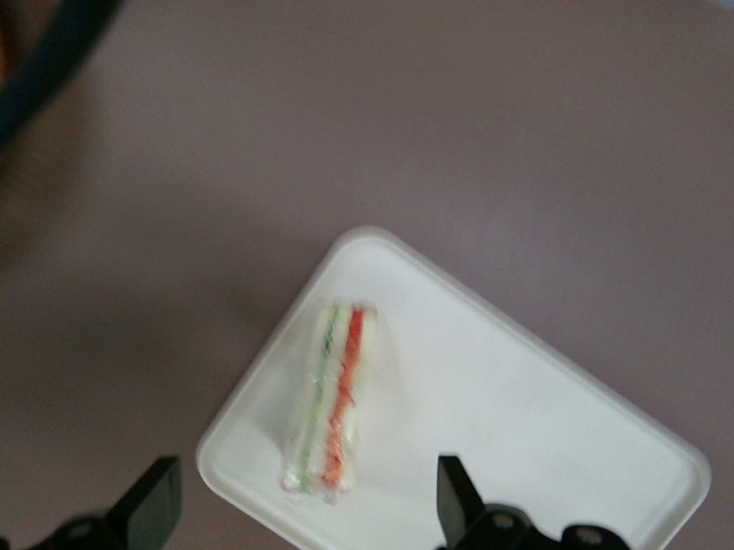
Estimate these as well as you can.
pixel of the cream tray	(x=516, y=390)
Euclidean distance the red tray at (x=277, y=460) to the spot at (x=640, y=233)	not visible
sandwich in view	yes
